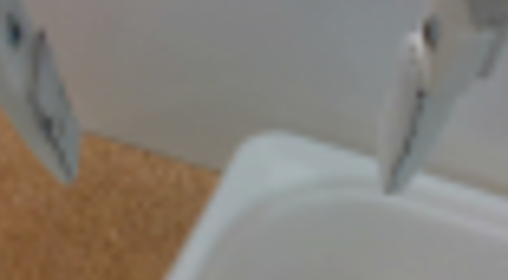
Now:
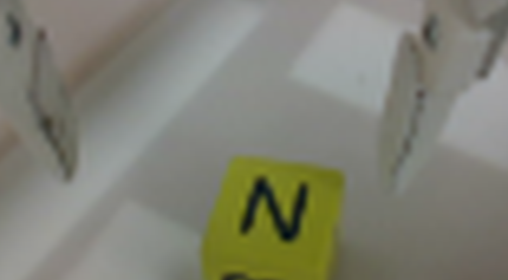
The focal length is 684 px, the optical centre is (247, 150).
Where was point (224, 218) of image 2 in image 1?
out of view
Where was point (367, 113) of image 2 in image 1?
out of view
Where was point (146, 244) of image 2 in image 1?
out of view
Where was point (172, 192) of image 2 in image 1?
out of view
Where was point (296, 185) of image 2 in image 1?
out of view
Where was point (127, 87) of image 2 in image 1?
out of view
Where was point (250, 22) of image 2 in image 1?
out of view
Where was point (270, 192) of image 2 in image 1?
out of view
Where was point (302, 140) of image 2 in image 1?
out of view
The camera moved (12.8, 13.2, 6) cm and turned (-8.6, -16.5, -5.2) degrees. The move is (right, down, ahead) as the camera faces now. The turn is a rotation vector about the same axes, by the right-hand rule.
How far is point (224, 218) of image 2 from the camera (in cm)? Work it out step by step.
Match in image 1: out of view, so can't triangulate
Depth by eye ≈ 19.4 cm
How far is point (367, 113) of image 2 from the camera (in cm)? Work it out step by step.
Match in image 1: out of view, so can't triangulate
Depth by eye ≈ 26.2 cm
